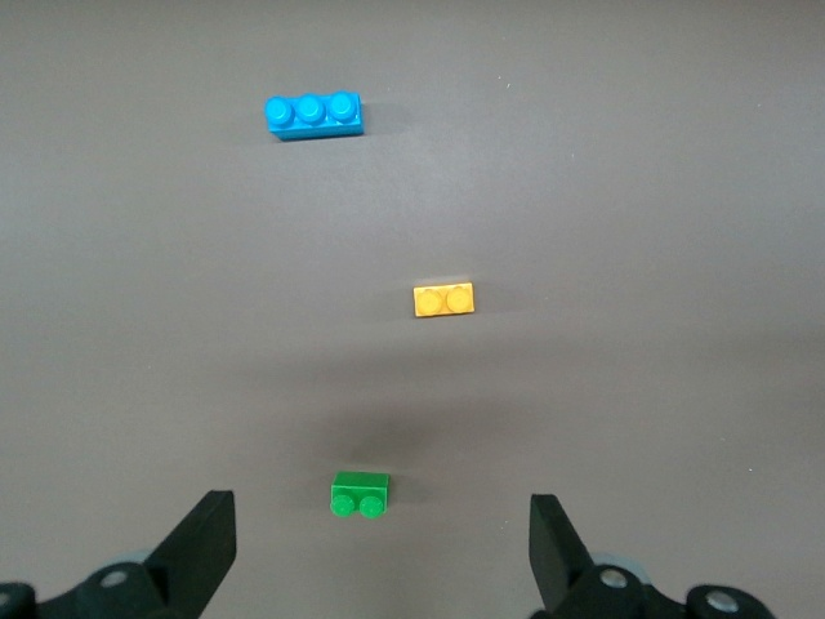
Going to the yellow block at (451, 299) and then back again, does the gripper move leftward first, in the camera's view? No.
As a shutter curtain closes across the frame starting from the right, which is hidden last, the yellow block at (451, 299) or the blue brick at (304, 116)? The blue brick.
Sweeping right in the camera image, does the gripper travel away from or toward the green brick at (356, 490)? Away from.
